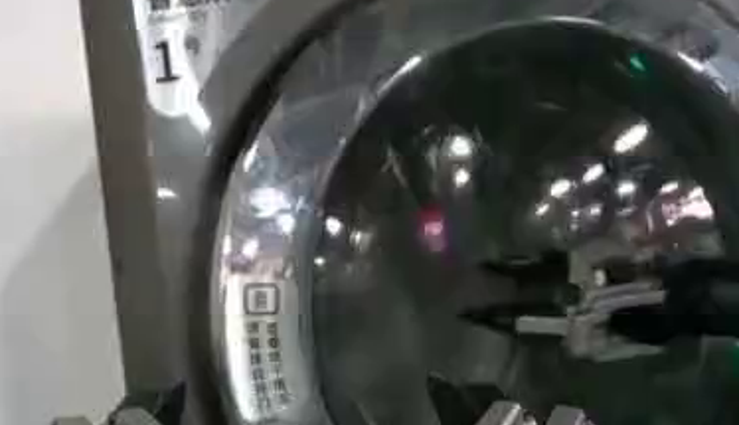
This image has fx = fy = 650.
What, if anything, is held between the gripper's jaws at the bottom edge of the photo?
Nothing can be seen held between the gripper's jaws.
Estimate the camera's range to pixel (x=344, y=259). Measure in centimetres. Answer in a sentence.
The camera is 49.4 cm from pixel (x=344, y=259).
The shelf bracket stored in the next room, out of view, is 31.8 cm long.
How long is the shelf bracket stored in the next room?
31.8 cm.
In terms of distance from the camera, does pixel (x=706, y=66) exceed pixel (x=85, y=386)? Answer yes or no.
No
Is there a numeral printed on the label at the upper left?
Yes, there is.
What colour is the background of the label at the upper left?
White.
